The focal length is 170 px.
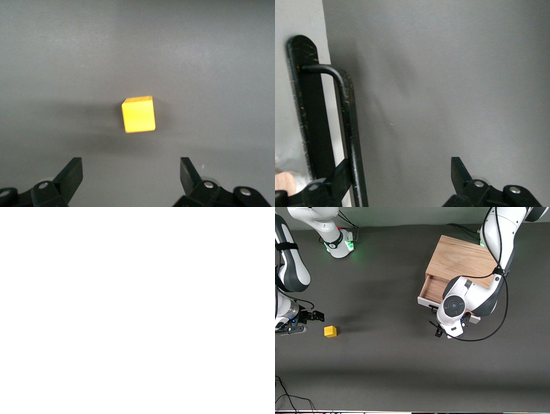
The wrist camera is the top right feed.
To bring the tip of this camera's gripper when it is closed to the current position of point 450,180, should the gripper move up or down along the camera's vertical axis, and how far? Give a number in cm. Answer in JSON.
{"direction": "down", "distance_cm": 7.4}

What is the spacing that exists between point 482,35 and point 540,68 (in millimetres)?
102

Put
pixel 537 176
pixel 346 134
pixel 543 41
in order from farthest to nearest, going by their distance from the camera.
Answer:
pixel 537 176, pixel 543 41, pixel 346 134

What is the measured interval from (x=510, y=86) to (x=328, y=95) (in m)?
0.25

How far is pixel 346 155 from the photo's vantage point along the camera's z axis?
0.17m

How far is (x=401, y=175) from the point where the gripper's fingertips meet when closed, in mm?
159

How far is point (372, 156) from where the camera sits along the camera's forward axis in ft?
1.00

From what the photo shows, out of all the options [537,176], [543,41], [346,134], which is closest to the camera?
[346,134]

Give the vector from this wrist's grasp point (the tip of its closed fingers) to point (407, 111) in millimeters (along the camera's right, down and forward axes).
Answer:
(-1, -53, 117)

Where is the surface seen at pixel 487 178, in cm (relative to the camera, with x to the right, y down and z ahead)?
(13.1, 13.1, 29.5)

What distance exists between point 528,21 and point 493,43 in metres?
0.06

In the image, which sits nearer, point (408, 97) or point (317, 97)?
point (317, 97)

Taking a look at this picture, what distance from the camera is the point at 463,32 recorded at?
0.815 feet

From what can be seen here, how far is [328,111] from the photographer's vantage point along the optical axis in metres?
0.15

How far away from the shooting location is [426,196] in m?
0.31

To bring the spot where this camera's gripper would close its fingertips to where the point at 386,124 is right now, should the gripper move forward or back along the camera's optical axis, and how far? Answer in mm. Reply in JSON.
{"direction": "forward", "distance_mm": 125}

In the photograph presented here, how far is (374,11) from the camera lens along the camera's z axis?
25.3 cm

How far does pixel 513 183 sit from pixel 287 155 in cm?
33.4

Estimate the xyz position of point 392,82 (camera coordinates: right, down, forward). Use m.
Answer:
(-0.036, -0.037, 0.273)

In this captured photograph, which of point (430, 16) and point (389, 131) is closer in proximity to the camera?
point (430, 16)

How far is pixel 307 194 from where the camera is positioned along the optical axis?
9.8 cm

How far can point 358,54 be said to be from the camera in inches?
10.57

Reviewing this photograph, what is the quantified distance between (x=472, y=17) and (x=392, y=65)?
14.0 cm

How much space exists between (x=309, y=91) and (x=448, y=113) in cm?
20.2

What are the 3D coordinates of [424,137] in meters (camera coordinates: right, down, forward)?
(0.018, 0.056, 0.289)

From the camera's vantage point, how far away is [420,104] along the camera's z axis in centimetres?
27.7

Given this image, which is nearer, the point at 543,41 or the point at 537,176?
the point at 543,41
